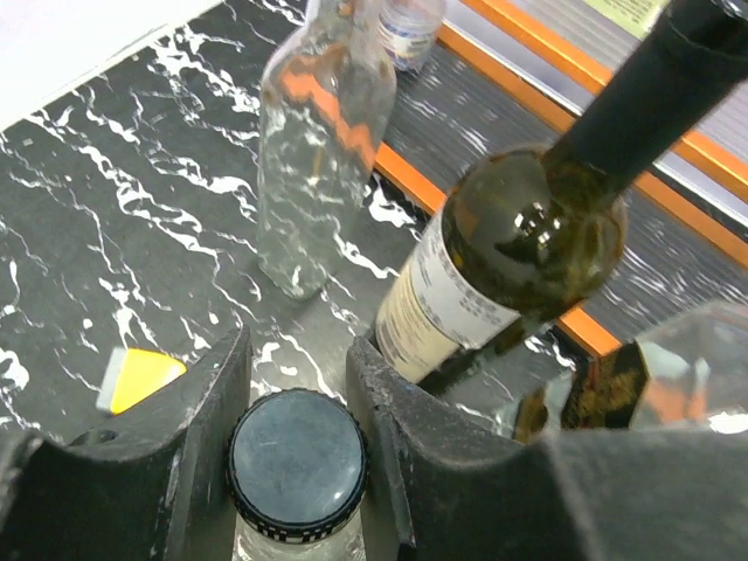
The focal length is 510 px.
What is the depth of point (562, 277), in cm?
19.3
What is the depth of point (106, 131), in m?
0.44
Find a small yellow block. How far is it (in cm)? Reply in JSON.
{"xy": [140, 371], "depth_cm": 33.4}
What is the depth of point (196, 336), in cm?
37.1
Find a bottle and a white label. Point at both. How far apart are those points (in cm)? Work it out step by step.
Bottle: at (330, 81), depth ≈ 22.2 cm
White label: at (436, 318), depth ≈ 24.5 cm
Gap in the image plane ≈ 11.8 cm
Depth gap = 24.5 − 22.2 = 2.3 cm
Total distance = √(gap in the image plane² + depth gap²) = √(11.8² + 2.3²) = 12.0 cm
